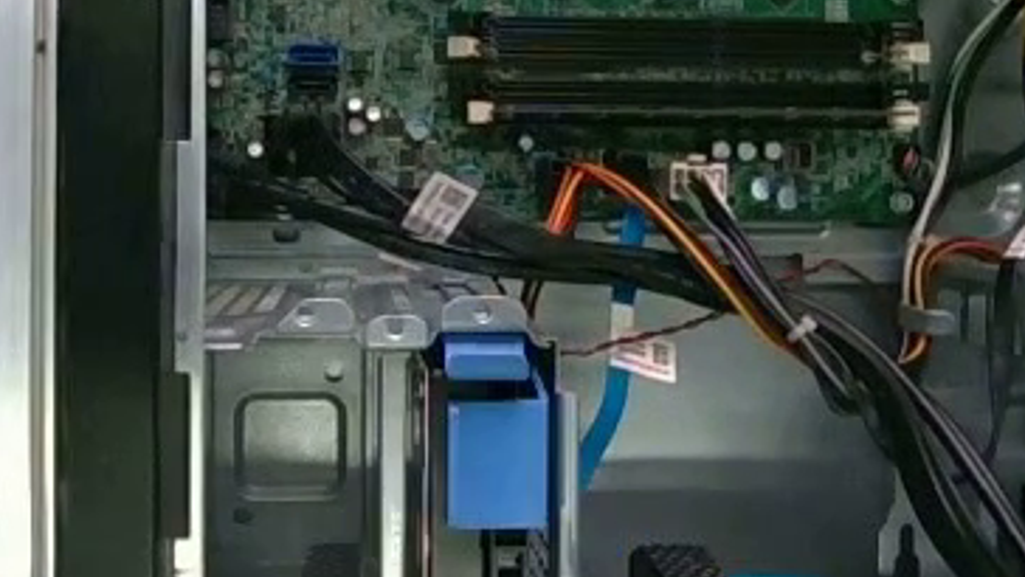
The longest side of the bright-blue latch near (497, 389) is approximately 4 cm.
The bright-blue latch near (497, 389) is approximately 2 cm in width.
The bright-blue latch near (497, 389) is at a depth of 23 cm.
